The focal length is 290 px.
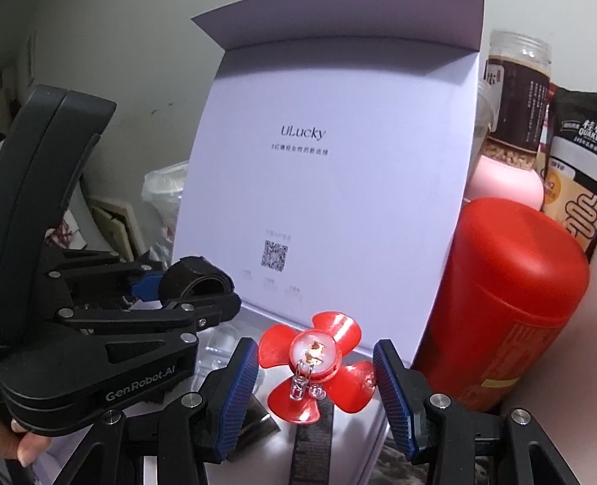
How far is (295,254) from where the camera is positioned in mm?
195

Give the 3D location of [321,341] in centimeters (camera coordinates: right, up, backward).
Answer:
(0.8, -3.6, -9.8)

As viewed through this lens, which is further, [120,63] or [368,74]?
[120,63]

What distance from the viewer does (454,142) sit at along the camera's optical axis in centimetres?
14.7

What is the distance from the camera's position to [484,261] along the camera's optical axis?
12.4cm

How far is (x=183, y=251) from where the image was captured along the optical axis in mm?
247

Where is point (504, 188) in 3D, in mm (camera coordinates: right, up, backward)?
(159, 47, -177)

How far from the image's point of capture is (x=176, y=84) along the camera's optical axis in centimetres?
46.1

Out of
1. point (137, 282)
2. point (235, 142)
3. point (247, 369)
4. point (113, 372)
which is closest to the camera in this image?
point (113, 372)

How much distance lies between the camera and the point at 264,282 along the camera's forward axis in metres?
0.207

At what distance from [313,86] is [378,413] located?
9.94 inches

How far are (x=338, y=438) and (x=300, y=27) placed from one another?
316 millimetres

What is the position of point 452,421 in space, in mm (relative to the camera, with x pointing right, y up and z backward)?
(40, -46, -55)

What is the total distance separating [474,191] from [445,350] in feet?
0.402

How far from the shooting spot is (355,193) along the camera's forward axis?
0.176 m

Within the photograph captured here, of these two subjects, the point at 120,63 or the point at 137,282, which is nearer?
the point at 137,282

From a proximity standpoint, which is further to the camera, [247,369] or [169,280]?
[169,280]

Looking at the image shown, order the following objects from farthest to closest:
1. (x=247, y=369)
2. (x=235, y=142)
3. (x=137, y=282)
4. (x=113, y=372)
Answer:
1. (x=235, y=142)
2. (x=137, y=282)
3. (x=247, y=369)
4. (x=113, y=372)

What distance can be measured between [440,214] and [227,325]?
0.192m

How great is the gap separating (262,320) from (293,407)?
0.378 feet

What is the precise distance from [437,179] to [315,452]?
18.9cm

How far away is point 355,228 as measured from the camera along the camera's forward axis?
0.176 m

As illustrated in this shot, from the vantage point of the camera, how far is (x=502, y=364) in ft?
0.414
